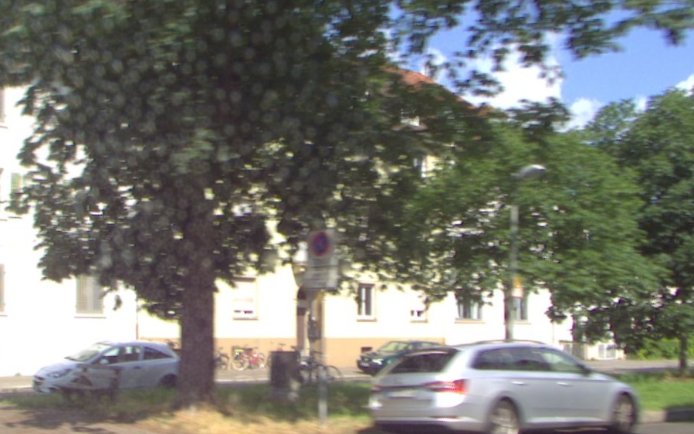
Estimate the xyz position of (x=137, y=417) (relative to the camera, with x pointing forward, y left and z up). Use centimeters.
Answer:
(1170, 336, -310)

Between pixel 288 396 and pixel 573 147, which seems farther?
pixel 573 147

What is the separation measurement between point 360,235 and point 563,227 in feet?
27.2

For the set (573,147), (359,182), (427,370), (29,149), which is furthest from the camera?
(573,147)

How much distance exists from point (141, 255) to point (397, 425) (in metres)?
4.79

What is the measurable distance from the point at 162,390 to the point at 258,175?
21.6 feet

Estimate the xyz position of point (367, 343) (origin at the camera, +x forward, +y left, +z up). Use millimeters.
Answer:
(36558, -920, -5768)

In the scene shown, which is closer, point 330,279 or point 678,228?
point 330,279

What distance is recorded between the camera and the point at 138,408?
40.6 ft

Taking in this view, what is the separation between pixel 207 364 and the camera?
481 inches

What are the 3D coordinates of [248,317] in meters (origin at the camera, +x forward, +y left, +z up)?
(32.32, 4.24, -4.12)

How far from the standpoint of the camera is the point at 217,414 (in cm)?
1177

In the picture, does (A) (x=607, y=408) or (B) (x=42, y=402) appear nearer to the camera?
(A) (x=607, y=408)

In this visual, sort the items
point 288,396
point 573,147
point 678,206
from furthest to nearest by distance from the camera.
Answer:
point 678,206
point 573,147
point 288,396

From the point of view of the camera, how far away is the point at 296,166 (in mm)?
11813

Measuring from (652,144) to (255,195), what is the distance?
17.7 meters

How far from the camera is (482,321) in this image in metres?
42.1

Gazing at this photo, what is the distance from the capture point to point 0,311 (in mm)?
25023

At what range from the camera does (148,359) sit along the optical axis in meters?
18.9

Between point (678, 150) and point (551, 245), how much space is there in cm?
793

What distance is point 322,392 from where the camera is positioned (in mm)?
16977

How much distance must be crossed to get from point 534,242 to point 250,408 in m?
9.88

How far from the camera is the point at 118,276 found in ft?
40.2
